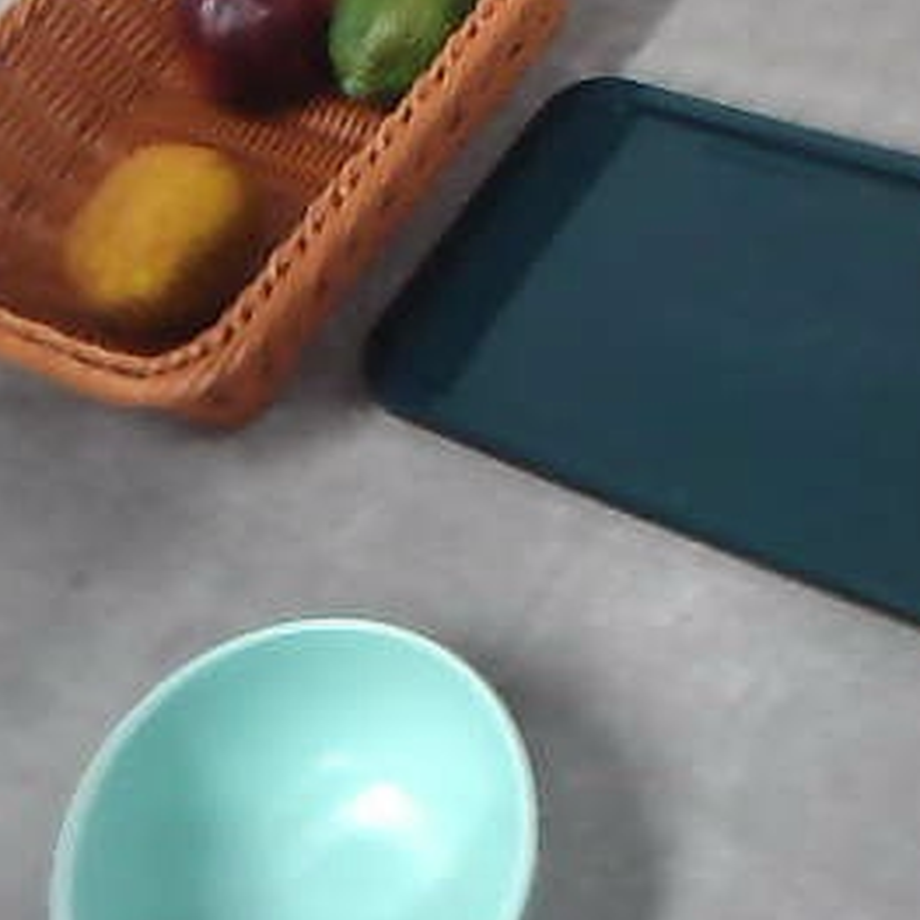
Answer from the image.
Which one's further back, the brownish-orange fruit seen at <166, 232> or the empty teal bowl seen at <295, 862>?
brownish-orange fruit
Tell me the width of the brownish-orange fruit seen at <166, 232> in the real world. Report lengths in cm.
5.0
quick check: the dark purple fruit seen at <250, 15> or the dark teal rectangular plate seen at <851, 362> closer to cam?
dark teal rectangular plate
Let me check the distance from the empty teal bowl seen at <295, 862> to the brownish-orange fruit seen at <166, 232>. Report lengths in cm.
20.0
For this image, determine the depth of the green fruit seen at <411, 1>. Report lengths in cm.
55.5
